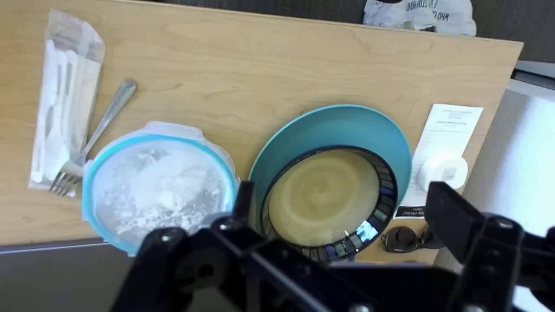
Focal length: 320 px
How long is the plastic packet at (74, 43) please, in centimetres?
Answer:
17.1
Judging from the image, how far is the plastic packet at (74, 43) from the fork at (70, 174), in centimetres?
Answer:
15.5
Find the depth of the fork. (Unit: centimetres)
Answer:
38.9
